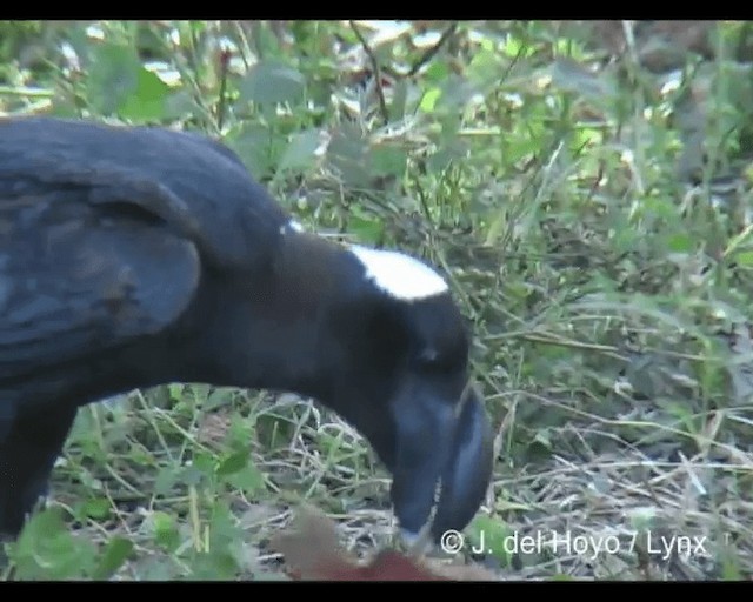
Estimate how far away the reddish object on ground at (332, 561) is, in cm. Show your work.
Edge pixels: (288, 571), (493, 574)
Actual span ≈ 8.4 cm
Span in the image = √((493 - 288)² + (574 - 571)²) = 205 px
Focal length ≈ 9020 px
Depth = focal length · actual span / span in the image = 9020 · 8.4 / 205 = 369.6 cm
